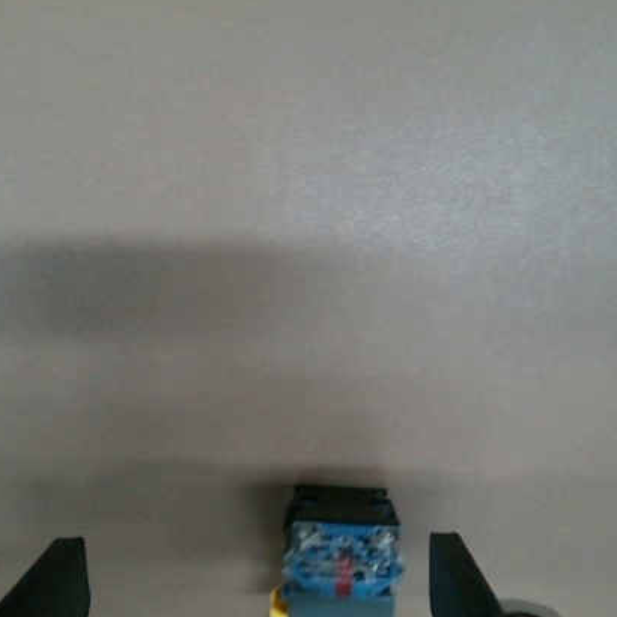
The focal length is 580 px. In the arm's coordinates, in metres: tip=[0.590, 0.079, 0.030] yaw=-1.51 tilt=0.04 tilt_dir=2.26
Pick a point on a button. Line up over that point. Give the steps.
Button: pixel (337, 572)
Going straight down, the gripper lands at: (267, 495)
Error right in the image ≈ 0.023 m
Error up in the image ≈ -0.013 m
Image right, in the arm's axes = (cos(yaw), sin(yaw)) = (cos(-1.51), sin(-1.51)) = (0.061, -0.998)
Image up, in the arm's axes = (-sin(yaw), cos(yaw)) = (0.998, 0.061)
Move = error right * image right + error up * image up = 0.023 * (0.061, -0.998) + (-0.013) * (0.998, 0.061) = (-0.012, -0.024) m
New position = tip + move = (0.590, 0.079) + (-0.012, -0.024) = (0.578, 0.055) m
Length of the move = sqrt((-0.012)^2 + (-0.024)^2) = 0.027 m
Lined up to begin with (within 0.02 m)? 0.027 >= 0.02, so no
